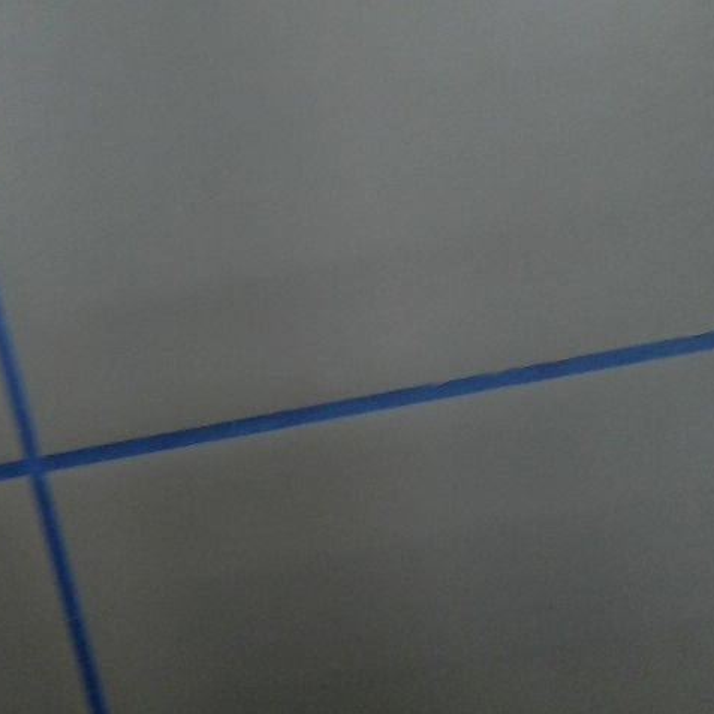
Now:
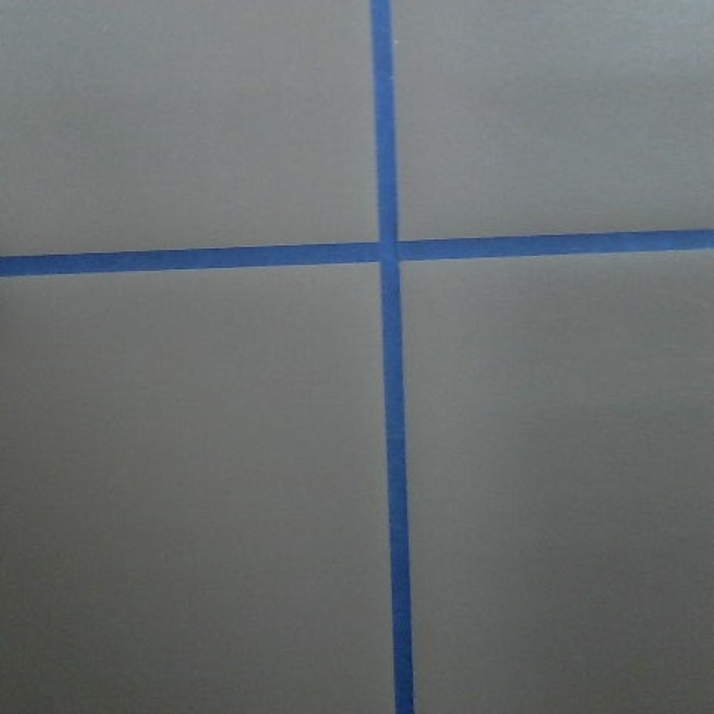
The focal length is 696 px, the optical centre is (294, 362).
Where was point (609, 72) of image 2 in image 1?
[131, 315]
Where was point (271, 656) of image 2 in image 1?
out of view
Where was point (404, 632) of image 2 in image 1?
out of view
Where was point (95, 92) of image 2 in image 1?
out of view
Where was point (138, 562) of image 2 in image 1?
out of view
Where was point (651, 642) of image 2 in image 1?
out of view
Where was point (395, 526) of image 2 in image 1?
out of view
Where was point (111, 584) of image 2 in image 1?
out of view
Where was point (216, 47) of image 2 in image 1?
out of view
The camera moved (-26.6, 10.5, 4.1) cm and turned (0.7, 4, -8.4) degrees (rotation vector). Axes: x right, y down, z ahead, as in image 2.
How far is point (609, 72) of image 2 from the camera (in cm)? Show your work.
Same point in image 1: (131, 315)
Lens distortion: small
With the camera's turn undone = (131, 315) rotated by (-0.7, -4, 8.4) degrees = (87, 295)
Shift in x = 87 - 609 = -522 px
Pixels from centre = 87 - 294 = -207 px
Depth = (focal length * move right - pixels from centre * move ahead) / shift = (696 * (-26.6) - (-207) * 4.1) / (-522) = (-18513.6 - (-848.7)) / (-522) = -17664.9 / (-522) = 33.8 cm
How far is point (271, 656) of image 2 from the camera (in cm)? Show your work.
Same point in image 1: out of view, so can't triangulate
Estimated depth: about 36.0 cm
